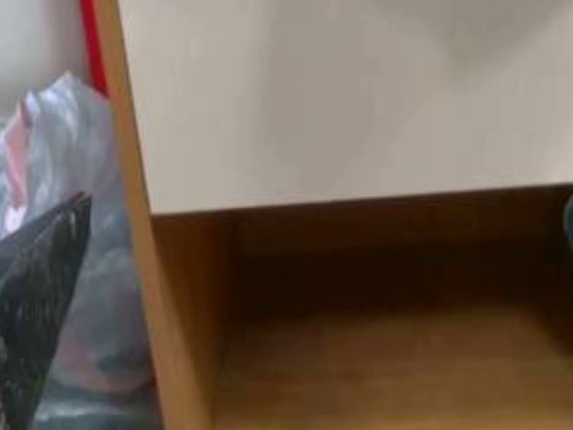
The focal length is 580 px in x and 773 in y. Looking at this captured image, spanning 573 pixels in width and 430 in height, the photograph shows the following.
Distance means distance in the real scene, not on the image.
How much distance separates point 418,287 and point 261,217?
0.183m

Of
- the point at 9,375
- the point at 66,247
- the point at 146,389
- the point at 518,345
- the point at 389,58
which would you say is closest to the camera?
the point at 9,375

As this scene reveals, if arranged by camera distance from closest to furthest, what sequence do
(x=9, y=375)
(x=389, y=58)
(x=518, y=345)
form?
(x=9, y=375)
(x=389, y=58)
(x=518, y=345)

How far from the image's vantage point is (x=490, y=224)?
649mm

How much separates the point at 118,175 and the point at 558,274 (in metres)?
0.448

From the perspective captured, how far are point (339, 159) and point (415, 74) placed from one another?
0.053m

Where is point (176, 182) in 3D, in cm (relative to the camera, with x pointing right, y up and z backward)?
(-6.3, 1.4, -32.6)

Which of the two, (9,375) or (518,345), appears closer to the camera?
(9,375)

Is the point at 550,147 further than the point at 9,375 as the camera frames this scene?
Yes

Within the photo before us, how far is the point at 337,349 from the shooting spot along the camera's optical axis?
0.545 meters

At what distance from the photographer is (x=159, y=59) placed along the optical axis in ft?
0.979

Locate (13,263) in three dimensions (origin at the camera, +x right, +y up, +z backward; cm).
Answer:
(-4.6, -0.6, -9.5)

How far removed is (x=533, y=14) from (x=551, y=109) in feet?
0.134

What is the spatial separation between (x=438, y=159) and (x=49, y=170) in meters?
0.268

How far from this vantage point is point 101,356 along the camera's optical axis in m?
0.419

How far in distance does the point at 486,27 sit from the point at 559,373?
1.022ft

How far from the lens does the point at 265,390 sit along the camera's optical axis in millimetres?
513

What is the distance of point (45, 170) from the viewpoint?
0.401m

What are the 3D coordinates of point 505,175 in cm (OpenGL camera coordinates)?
(11.8, 1.6, -31.3)

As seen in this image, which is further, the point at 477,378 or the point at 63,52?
the point at 63,52

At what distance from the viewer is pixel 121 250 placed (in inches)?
17.98

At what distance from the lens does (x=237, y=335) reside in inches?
22.19

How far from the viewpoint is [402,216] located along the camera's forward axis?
65.1 cm
